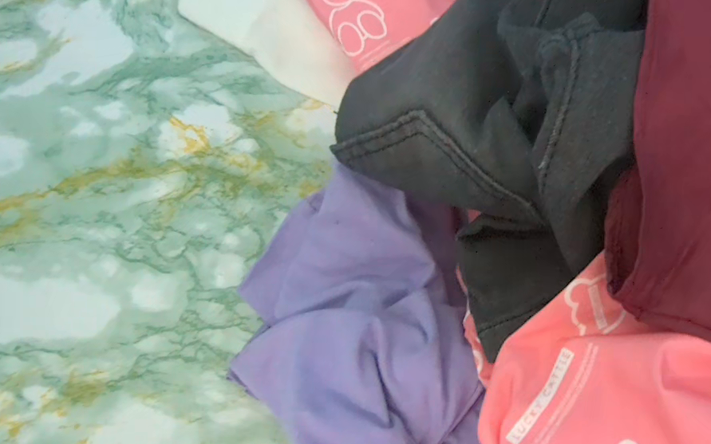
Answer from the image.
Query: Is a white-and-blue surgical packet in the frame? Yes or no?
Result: No
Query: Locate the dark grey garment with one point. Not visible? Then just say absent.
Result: (516, 112)
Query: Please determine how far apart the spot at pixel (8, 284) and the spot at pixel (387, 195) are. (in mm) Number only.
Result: 227
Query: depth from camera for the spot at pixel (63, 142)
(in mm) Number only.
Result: 406
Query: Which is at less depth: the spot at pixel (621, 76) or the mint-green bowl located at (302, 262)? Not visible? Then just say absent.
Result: absent
